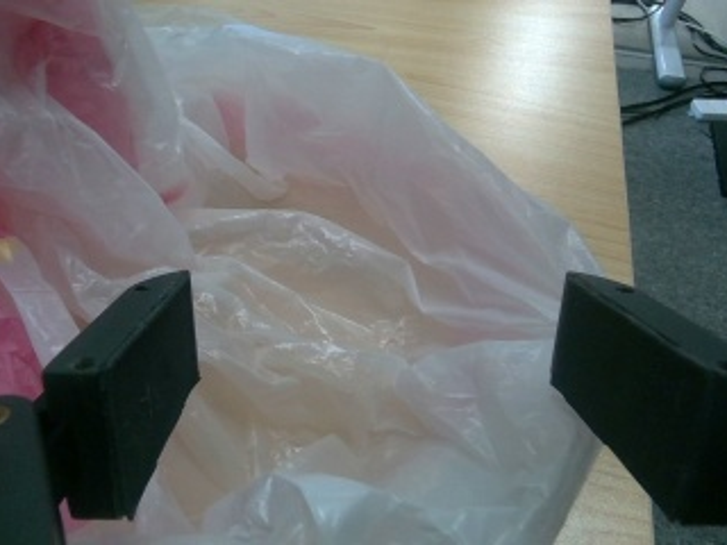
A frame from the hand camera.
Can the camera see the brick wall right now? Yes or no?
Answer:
No
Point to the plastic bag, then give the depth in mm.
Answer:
(351,296), 173 mm
